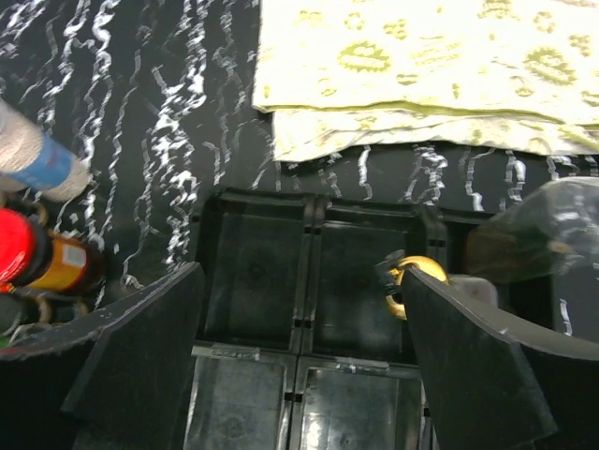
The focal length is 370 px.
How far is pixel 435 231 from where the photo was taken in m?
0.359

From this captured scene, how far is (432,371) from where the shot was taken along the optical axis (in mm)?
111

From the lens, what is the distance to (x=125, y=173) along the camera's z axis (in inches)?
18.15

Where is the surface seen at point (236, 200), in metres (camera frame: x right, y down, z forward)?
(-0.073, -0.032, 0.402)

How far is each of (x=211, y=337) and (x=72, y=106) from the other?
36.1 cm

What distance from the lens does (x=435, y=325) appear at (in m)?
0.108

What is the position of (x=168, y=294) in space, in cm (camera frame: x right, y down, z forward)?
(-4.2, 2.1, 11.4)

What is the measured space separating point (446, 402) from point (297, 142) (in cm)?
37.5

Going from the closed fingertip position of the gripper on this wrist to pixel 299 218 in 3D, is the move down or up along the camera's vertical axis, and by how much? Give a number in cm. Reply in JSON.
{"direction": "up", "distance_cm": 3.1}

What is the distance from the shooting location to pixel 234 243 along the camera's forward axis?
43.5 cm

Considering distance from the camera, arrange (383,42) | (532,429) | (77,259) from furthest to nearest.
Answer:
(383,42)
(77,259)
(532,429)

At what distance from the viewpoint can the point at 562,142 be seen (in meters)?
0.441

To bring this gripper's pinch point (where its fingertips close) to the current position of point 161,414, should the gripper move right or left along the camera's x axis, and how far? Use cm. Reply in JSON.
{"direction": "left", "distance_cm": 4.1}

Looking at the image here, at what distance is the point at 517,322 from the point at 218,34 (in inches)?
21.57

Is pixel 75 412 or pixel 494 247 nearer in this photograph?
pixel 75 412

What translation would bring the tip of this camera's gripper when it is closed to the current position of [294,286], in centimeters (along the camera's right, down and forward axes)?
(-0.8, 4.6, 27.1)

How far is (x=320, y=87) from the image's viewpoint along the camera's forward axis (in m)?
0.469

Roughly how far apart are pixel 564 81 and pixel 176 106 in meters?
0.497

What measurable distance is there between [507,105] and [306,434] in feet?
1.427

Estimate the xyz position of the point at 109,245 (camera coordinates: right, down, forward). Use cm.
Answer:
(-23.2, 1.9, 43.8)

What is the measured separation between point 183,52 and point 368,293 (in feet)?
1.346

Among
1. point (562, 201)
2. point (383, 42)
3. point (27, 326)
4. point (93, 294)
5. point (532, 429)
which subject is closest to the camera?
point (532, 429)

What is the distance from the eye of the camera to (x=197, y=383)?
39.4 centimetres

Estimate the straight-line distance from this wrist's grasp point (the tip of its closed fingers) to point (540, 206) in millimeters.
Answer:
214

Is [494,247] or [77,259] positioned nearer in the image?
[494,247]

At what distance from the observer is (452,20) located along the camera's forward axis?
0.453 m

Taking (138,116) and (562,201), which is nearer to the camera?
(562,201)
